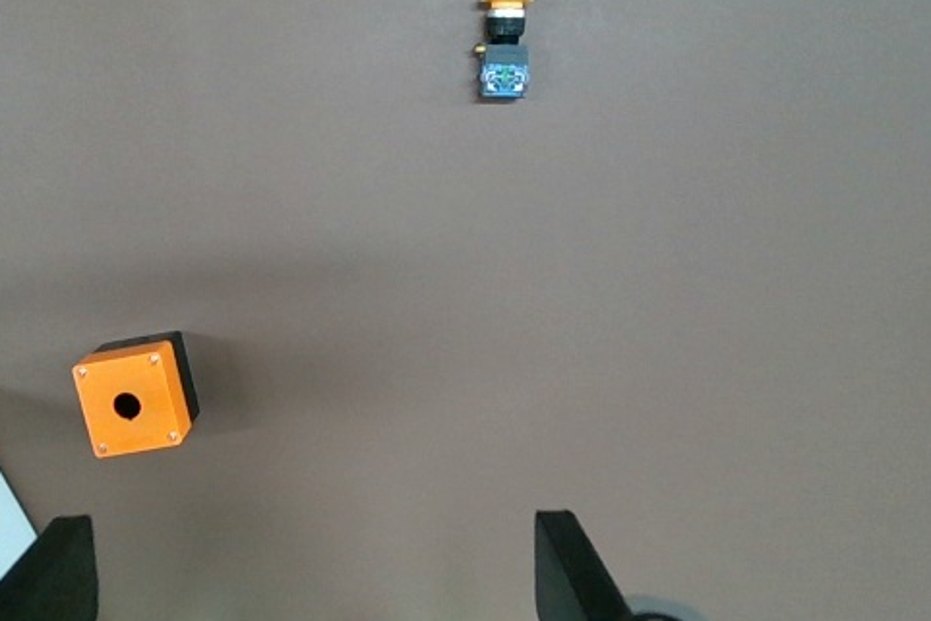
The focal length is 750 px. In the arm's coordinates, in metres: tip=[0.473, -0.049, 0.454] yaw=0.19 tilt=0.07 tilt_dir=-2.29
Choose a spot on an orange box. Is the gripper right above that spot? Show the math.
Orange box: at (134, 385)
Going straight down, the gripper lands at: (376, 238)
Error right in the image ≈ -0.186 m
Error up in the image ≈ -0.106 m
Image right, in the arm's axes = (cos(yaw), sin(yaw)) = (cos(0.19), sin(0.19)) = (0.982, 0.189)
Image up, in the arm's axes = (-sin(yaw), cos(yaw)) = (-0.189, 0.982)
Move = error right × image right + error up × image up = -0.186 × (0.982, 0.189) + (-0.106) × (-0.189, 0.982) = (-0.163, -0.139) m
Target = tip + move = (0.473, -0.049) + (-0.163, -0.139) = (0.310, -0.188) m
Length of the move = √((-0.163)² + (-0.139)²) = 0.214 m
Lined up (within 0.02 m)? 0.214 ≥ 0.02, so no
